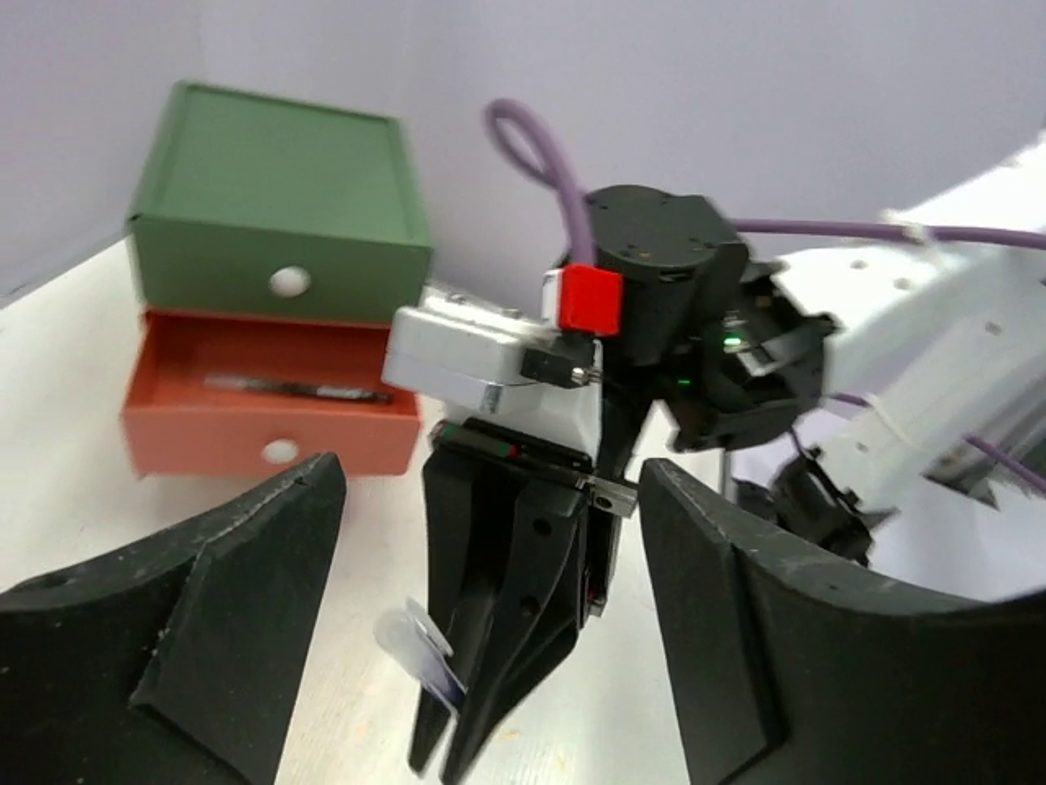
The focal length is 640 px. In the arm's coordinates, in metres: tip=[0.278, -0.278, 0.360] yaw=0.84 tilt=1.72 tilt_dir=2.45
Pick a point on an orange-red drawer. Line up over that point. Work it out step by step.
Orange-red drawer: pixel (187, 426)
Where the gripper would land: (423, 640)
Error right in the picture ~ -0.145 m
Error up in the picture ~ 0.180 m
Picture right, in the arm's axes = (cos(yaw), sin(yaw)) = (cos(0.84), sin(0.84)) = (0.667, 0.745)
Picture up, in the arm's axes = (-sin(yaw), cos(yaw)) = (-0.745, 0.667)
Move = error right * picture right + error up * picture up = -0.145 * (0.667, 0.745) + 0.180 * (-0.745, 0.667) = (-0.231, 0.012) m
Goal = tip + move = (0.278, -0.278) + (-0.231, 0.012) = (0.047, -0.266) m
Distance to move = sqrt((-0.231)**2 + 0.012**2) = 0.231 m
Lined up before moving (within 0.02 m)? 0.231 >= 0.02, so no
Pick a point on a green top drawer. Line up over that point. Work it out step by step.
Green top drawer: pixel (278, 208)
Where the gripper would land: (423, 640)
Error right in the picture ~ -0.124 m
Error up in the picture ~ 0.296 m
Picture right, in the arm's axes = (cos(yaw), sin(yaw)) = (cos(0.84), sin(0.84)) = (0.667, 0.745)
Picture up, in the arm's axes = (-sin(yaw), cos(yaw)) = (-0.745, 0.667)
Move = error right * picture right + error up * picture up = -0.124 * (0.667, 0.745) + 0.296 * (-0.745, 0.667) = (-0.303, 0.105) m
Goal = tip + move = (0.278, -0.278) + (-0.303, 0.105) = (-0.025, -0.173) m
Distance to move = sqrt((-0.303)**2 + 0.105**2) = 0.321 m
Lined up before moving (within 0.02 m)? 0.321 >= 0.02, so no
